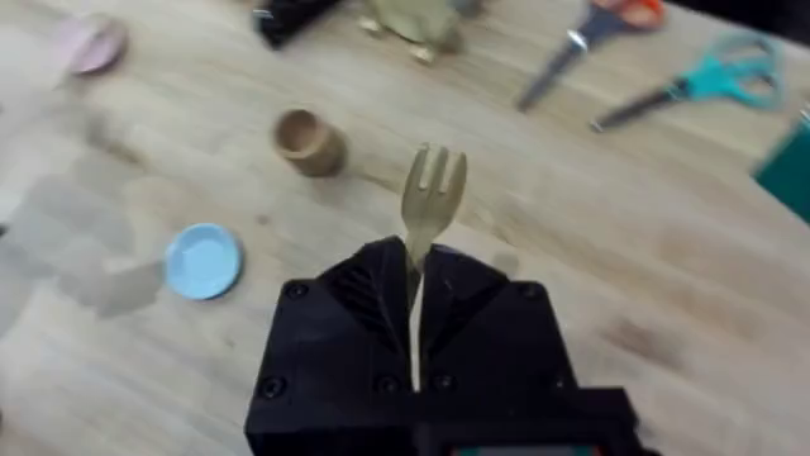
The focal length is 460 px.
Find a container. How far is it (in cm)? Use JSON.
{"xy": [308, 141], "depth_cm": 47.9}
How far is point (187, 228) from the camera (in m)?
0.493
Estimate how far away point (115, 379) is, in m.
0.471
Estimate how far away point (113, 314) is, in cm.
48.6
